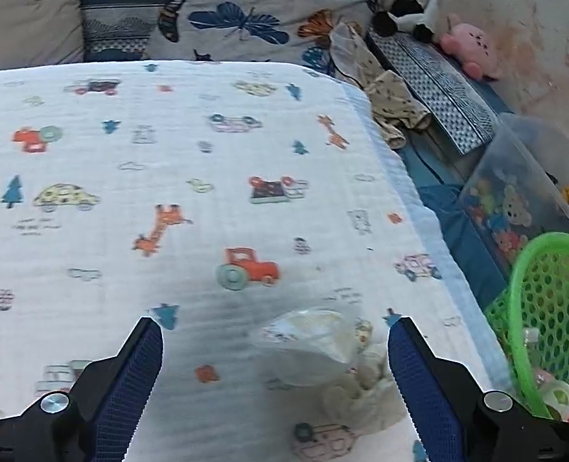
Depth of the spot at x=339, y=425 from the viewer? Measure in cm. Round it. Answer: Roughly 23 centimetres.
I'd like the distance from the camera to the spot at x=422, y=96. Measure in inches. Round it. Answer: Its depth is about 41 inches.
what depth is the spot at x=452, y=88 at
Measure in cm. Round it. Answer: 98 centimetres, roughly.
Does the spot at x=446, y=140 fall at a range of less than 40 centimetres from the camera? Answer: no
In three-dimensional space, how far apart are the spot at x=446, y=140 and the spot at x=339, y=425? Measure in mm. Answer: 949 millimetres or so.
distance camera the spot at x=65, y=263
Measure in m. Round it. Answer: That's 0.24 metres.
